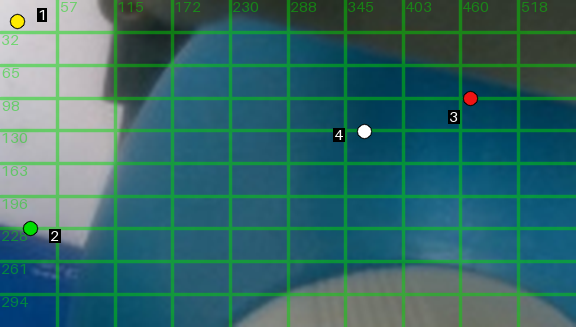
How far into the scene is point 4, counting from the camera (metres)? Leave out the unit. 0.066
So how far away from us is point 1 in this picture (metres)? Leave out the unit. 0.344
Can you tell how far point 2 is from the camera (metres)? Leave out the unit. 0.386
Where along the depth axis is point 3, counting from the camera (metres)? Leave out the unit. 0.068
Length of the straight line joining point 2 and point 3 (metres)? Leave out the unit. 0.360
